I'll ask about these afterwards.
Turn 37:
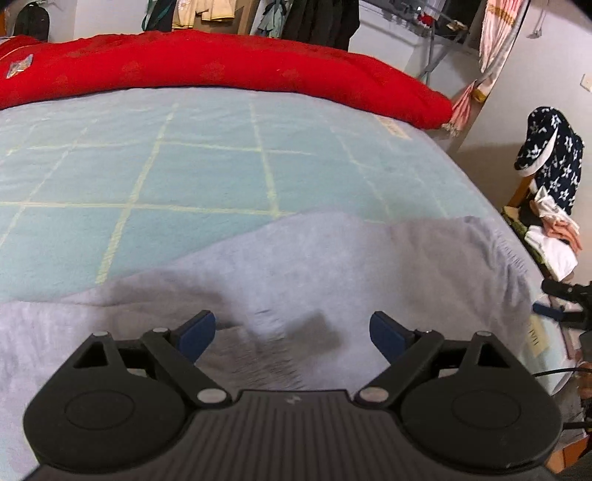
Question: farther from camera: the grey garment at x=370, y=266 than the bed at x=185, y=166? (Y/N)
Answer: N.

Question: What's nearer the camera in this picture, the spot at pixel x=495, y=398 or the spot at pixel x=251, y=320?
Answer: spot at pixel x=495, y=398

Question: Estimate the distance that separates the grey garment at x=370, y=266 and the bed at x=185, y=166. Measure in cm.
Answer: 24.0

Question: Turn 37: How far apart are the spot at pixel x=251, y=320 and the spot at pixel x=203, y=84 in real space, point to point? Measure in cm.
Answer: 56.1

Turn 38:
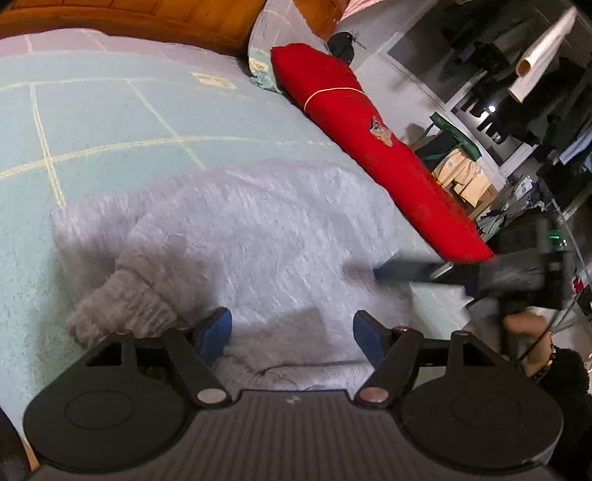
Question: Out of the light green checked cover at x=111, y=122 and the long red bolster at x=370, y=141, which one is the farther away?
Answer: long red bolster

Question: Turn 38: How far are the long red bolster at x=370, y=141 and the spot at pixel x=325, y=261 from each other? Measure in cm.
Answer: 57.1

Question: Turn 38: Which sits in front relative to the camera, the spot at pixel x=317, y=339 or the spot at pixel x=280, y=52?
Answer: spot at pixel x=317, y=339

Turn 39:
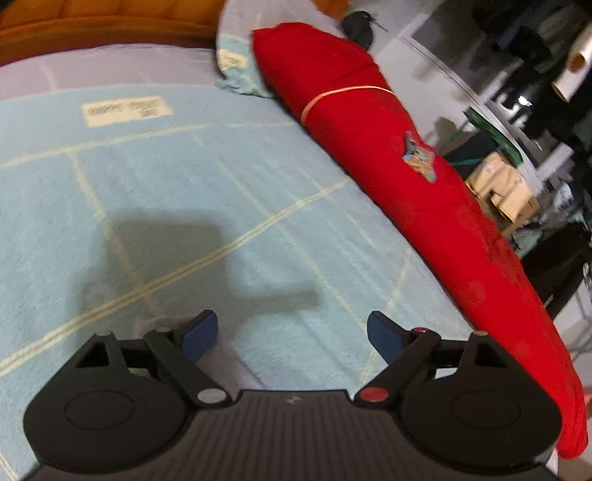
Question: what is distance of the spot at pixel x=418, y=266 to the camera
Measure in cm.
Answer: 39.6

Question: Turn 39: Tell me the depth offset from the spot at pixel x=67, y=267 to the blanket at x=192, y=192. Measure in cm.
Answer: 9.8

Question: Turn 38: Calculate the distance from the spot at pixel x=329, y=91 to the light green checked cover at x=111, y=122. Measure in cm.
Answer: 64.6

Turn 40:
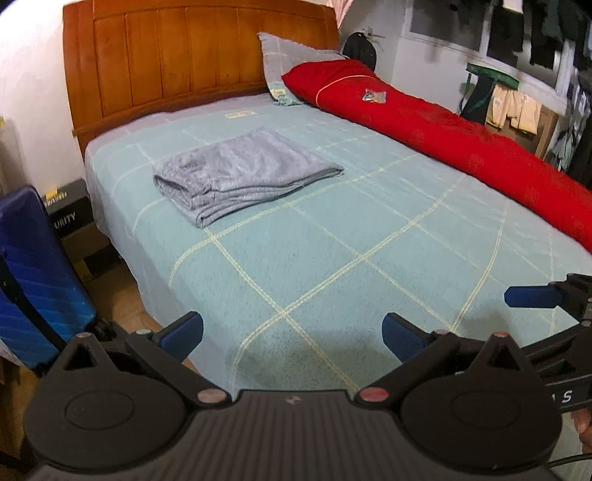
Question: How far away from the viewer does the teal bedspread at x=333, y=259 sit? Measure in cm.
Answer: 35.1

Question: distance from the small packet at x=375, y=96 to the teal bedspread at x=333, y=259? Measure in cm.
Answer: 78.1

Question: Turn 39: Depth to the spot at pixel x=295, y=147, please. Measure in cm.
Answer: 39.6

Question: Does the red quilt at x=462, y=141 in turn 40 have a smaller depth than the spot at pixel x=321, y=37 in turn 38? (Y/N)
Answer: Y.

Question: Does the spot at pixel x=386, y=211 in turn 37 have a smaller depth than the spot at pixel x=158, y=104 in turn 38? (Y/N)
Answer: N.

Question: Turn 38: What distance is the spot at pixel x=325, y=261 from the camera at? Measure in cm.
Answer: 21.2

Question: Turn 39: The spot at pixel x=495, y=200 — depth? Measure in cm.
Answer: 119.6

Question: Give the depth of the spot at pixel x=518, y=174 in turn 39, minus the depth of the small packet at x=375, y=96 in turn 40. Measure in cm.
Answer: 25.4

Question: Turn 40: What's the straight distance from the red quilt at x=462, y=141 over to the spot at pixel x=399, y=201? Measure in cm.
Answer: 41.7

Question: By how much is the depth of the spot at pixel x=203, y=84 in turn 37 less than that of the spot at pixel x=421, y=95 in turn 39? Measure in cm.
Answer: 118.0

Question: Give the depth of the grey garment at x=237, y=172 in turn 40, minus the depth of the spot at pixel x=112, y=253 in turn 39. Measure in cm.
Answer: 32.4

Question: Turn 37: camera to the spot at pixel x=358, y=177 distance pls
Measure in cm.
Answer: 39.0

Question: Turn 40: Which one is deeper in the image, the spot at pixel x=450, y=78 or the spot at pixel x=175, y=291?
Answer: spot at pixel x=450, y=78

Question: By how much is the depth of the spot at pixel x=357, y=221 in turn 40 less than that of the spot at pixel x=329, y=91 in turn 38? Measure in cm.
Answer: 26.4

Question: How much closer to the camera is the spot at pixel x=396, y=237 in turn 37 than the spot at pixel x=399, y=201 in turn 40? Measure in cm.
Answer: 17.5

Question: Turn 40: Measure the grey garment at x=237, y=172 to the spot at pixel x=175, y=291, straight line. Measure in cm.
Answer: 23.9

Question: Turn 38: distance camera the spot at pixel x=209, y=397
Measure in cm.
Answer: 5.9

